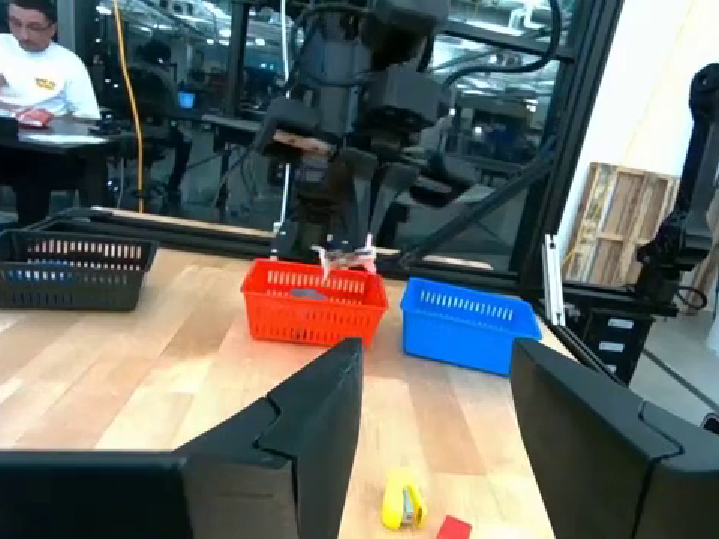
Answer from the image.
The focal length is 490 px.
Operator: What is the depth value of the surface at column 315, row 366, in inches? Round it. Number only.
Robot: 4
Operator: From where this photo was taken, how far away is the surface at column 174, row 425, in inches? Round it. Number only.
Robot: 15
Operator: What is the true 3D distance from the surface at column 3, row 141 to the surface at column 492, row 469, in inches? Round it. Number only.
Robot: 76
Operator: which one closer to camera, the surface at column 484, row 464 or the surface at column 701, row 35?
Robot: surface at column 484, row 464
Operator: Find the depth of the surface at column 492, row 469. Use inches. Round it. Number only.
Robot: 15
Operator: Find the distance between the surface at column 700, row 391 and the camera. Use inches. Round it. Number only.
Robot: 89
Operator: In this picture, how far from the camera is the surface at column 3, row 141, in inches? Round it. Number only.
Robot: 67
